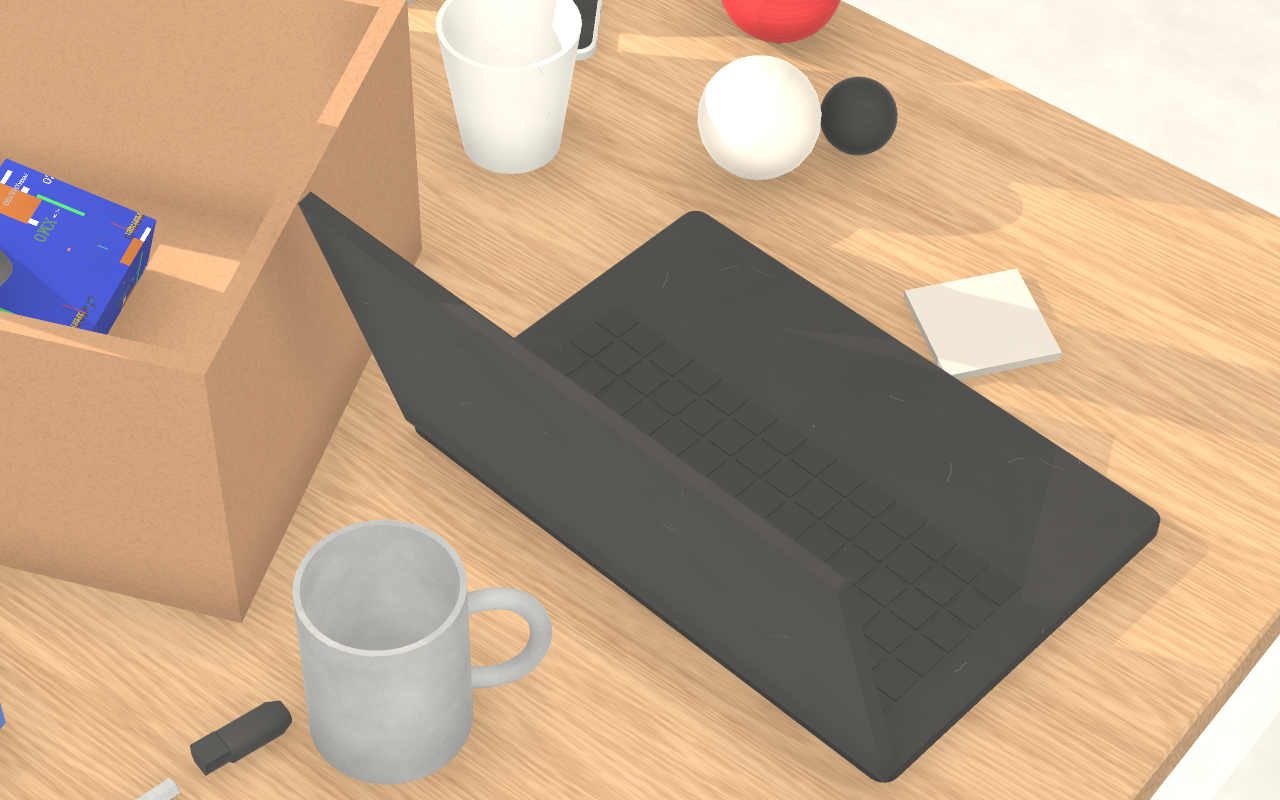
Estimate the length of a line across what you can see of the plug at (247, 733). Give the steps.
Actual span ≈ 4.8 cm
Endpoints: (195, 763), (288, 710)
Span in pixels = √((288 - 195)² + (763 - 710)²) = 107 px
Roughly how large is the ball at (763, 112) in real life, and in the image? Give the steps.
Actual span ≈ 6.5 cm
Endpoints: (715, 161), (802, 74)
Span in pixels = √((802 - 715)² + (161 - 74)²) = 123 px
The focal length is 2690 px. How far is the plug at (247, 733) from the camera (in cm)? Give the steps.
Distance from the camera = focal length × actual span / span in pixels = 2690 × 4.8 / 107 = 120.7 cm
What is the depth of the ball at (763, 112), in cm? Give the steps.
Distance from the camera = focal length × actual span / span in pixels = 2690 × 6.5 / 123 = 142.2 cm
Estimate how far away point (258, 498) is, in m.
1.241
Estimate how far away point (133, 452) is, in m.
1.184
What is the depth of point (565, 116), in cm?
149.9
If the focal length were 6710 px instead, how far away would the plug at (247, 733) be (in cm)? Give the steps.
Distance from the camera = focal length × actual span / span in pixels = 6710 × 4.8 / 107 = 301.0 cm
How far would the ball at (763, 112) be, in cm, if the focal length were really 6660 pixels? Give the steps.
Distance from the camera = focal length × actual span / span in pixels = 6660 × 6.5 / 123 = 352.0 cm
